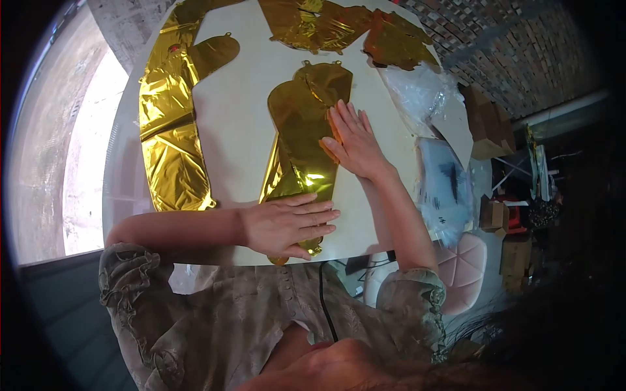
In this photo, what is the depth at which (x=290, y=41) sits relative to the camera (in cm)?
38.0

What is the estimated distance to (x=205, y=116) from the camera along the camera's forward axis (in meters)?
0.313

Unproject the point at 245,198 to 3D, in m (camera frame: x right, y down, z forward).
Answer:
(-0.117, 0.016, 0.321)

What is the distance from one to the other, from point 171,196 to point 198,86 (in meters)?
0.221

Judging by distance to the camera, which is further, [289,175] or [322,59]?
[322,59]

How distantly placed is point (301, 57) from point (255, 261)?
0.428m

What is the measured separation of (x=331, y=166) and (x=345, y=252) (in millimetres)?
163

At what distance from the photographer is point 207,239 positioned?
25.4 centimetres

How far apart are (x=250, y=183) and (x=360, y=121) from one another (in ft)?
0.834

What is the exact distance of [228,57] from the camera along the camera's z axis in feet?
1.084

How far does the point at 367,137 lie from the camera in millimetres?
367

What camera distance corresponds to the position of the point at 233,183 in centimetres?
31.8

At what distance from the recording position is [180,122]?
29.5 centimetres

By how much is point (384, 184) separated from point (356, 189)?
0.205ft

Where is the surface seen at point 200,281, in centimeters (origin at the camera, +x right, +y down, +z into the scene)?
(-27.4, 22.0, 38.1)

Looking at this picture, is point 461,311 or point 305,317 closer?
point 305,317

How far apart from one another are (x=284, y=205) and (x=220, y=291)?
18.3cm

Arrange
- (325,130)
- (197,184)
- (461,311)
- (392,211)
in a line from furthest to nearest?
(461,311) → (325,130) → (392,211) → (197,184)

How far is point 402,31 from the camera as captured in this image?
1.684ft

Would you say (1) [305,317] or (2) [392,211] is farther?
(2) [392,211]

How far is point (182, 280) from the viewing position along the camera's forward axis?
34.22 inches

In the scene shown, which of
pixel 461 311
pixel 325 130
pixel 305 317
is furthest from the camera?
pixel 461 311

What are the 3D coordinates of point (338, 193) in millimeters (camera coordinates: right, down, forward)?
(42, 9, 371)
